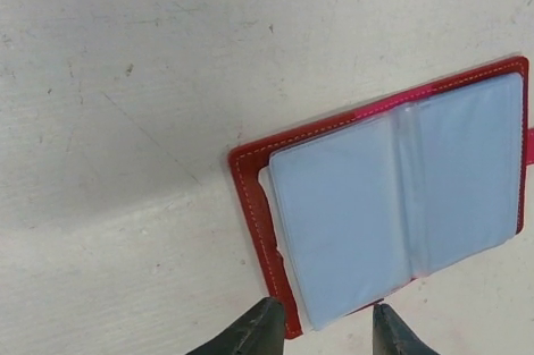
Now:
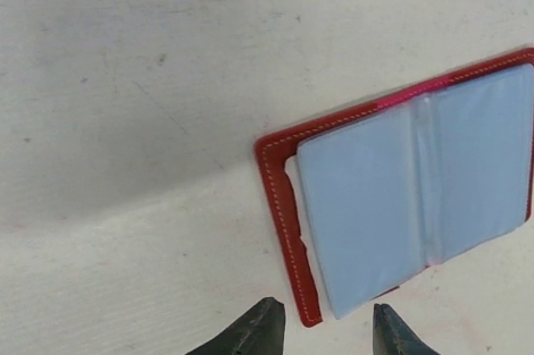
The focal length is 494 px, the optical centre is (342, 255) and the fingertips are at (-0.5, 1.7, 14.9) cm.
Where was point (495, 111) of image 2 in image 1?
[481, 122]
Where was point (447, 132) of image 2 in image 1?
[429, 142]
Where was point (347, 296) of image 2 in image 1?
[327, 308]
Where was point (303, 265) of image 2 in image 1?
[280, 276]
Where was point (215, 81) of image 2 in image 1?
[185, 91]
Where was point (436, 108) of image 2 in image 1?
[418, 118]
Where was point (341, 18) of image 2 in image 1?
[316, 27]
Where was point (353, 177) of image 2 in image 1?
[331, 188]
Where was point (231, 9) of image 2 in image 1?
[200, 19]
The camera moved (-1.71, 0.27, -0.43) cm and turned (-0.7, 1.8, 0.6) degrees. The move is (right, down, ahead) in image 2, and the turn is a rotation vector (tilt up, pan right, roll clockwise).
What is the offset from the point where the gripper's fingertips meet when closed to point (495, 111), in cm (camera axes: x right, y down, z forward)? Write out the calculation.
Match in image 1: (481, 122)
Lens distortion: small
With the camera's turn undone = (481, 122) rotated by (0.7, -1.8, -0.6) degrees = (463, 115)
Disparity in x = 463 - 495 = -32 px
Pixels from centre = 463 - 342 = 121 px
Depth = (focal length * move right - pixels from centre * move ahead) / disparity = (494 * (-1.71) - 121 * (-0.43)) / (-32) = (-844.74 - (-52.03)) / (-32) = -792.71 / (-32) = 24.8 cm
Right of the camera = (x - centre x) * depth / focal length = (495 - 342) * 24.8 / 494 = 7.7 cm
Down from the camera = (y - centre y) * depth / focal length = (111 - 255) * 24.8 / 494 = -7.2 cm
From the fingertips = (right, down, depth) - fingertips = (7.7, -7.2, 24.8) - (-0.5, 1.7, 14.9) = (8.2, -8.9, 9.9) cm
If I closed now, would that point be between the fingertips? no
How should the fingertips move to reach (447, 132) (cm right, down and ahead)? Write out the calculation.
Match in image 1: (429, 142)
Lens distortion: small
With the camera's turn undone = (429, 142) rotated by (0.7, -1.8, -0.6) degrees = (412, 135)
Disparity in x = 412 - 447 = -35 px
Pixels from centre = 412 - 342 = 70 px
Depth = (focal length * move right - pixels from centre * move ahead) / disparity = (494 * (-1.71) - 70 * (-0.43)) / (-35) = (-844.74 - (-30.1)) / (-35) = -814.64 / (-35) = 23.3 cm
Right of the camera = (x - centre x) * depth / focal length = (447 - 342) * 23.3 / 494 = 5.0 cm
Down from the camera = (y - centre y) * depth / focal length = (132 - 255) * 23.3 / 494 = -5.8 cm
From the fingertips = (right, down, depth) - fingertips = (5.0, -5.8, 23.3) - (-0.5, 1.7, 14.9) = (5.5, -7.5, 8.4) cm
If I closed now, would that point be between the fingertips? no
